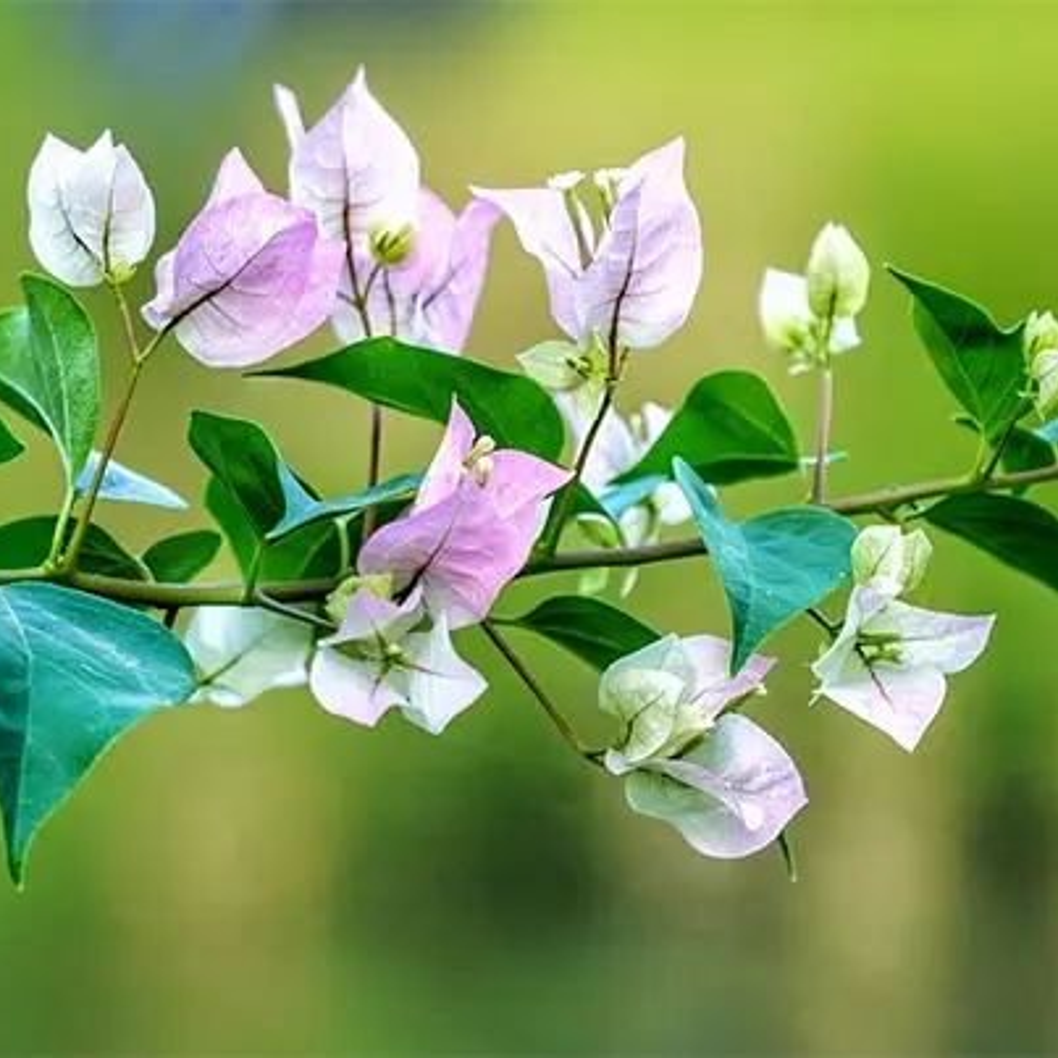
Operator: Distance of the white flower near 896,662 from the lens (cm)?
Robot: 53.8cm
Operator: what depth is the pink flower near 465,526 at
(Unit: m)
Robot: 0.497m
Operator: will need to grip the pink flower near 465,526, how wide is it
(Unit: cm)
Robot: 2.9cm
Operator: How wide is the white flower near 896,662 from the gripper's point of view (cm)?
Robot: 3.5cm
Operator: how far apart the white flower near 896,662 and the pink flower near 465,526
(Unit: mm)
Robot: 94mm
